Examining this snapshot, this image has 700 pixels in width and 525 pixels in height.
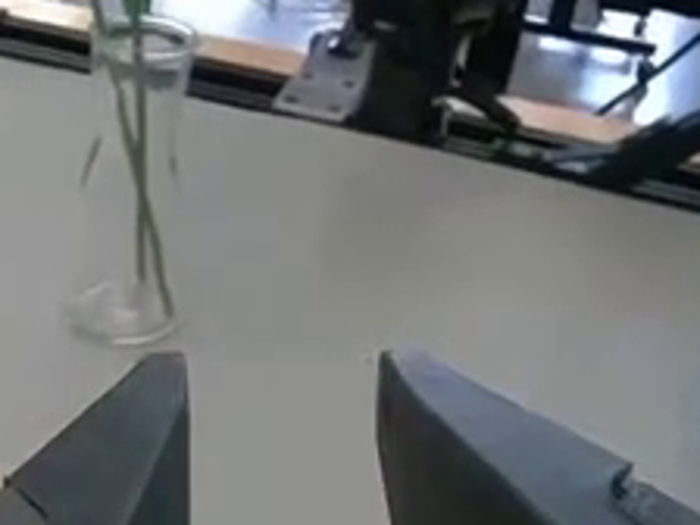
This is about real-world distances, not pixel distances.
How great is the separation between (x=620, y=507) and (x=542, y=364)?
0.437m

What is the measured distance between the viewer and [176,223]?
0.556 metres

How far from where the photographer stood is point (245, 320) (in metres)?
0.490

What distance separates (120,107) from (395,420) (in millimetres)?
345

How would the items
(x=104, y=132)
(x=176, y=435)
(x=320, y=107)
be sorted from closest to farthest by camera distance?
(x=176, y=435) → (x=104, y=132) → (x=320, y=107)

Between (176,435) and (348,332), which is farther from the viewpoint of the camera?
(348,332)

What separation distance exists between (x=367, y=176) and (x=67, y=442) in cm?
56.6

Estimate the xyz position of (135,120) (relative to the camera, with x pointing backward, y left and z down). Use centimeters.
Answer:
(-42.5, 9.2, -6.1)

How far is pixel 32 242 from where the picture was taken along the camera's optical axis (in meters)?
0.515

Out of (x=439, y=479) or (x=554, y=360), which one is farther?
(x=554, y=360)

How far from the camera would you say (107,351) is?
450mm

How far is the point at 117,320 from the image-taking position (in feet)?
1.519

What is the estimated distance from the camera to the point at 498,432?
0.087 m

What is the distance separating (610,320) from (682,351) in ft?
0.120

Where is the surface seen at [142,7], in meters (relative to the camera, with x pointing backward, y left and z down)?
(-0.381, 0.080, -0.098)

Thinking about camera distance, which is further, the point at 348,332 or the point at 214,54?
the point at 214,54

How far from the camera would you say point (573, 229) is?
628mm

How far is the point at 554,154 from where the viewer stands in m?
0.689

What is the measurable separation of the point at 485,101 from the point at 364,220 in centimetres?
17.4

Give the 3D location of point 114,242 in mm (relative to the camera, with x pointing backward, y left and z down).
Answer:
(-457, 109, -9)

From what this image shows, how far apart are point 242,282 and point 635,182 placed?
0.294 meters

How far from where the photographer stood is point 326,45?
2.657 ft

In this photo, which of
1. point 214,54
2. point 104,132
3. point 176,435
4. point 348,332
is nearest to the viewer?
point 176,435
